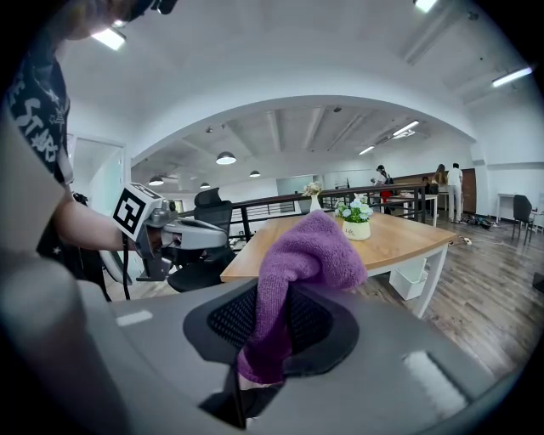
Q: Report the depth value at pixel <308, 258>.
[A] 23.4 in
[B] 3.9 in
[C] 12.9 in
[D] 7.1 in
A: B
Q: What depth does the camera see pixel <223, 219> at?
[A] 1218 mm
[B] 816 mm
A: A
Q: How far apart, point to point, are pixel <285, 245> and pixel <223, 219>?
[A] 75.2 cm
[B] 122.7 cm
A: B
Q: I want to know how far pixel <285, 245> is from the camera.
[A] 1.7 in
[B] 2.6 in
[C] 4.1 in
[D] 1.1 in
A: C
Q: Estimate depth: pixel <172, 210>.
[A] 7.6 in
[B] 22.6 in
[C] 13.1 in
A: A
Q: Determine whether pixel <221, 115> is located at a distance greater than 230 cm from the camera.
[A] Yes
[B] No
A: B
